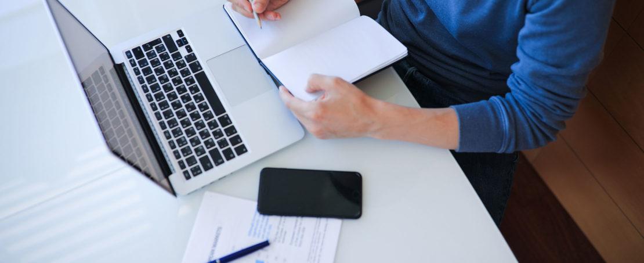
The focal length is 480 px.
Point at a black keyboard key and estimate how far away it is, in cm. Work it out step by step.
Position in the image: (210, 93)
Opposite edges: (198, 73), (221, 114)
Size in pixels = sqrt((221 - 198)**2 + (114 - 73)**2) = 47 px
Actual size ~ 7.7 cm
Distance from the camera = focal length * actual size / size in pixels = 480 * 7.7 / 47 = 78.6 cm
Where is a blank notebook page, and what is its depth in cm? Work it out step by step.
Position in the image: (337, 54)
Opposite edges: (272, 71), (396, 39)
Size in pixels = sqrt((396 - 272)**2 + (71 - 39)**2) = 128 px
Actual size ~ 20.9 cm
Distance from the camera = focal length * actual size / size in pixels = 480 * 20.9 / 128 = 78.4 cm
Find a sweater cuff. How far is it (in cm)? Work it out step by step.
Position in the image: (480, 127)
Opposite edges: (473, 103), (488, 151)
Size in pixels = sqrt((488 - 473)**2 + (151 - 103)**2) = 50 px
Actual size ~ 8.0 cm
Distance from the camera = focal length * actual size / size in pixels = 480 * 8.0 / 50 = 76.8 cm
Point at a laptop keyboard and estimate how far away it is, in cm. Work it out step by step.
Position in the image: (184, 104)
Opposite edges: (151, 41), (217, 165)
Size in pixels = sqrt((217 - 151)**2 + (165 - 41)**2) = 140 px
Actual size ~ 22.8 cm
Distance from the camera = focal length * actual size / size in pixels = 480 * 22.8 / 140 = 78.2 cm
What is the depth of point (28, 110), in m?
0.823
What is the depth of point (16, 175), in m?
0.778
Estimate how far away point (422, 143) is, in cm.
75.5
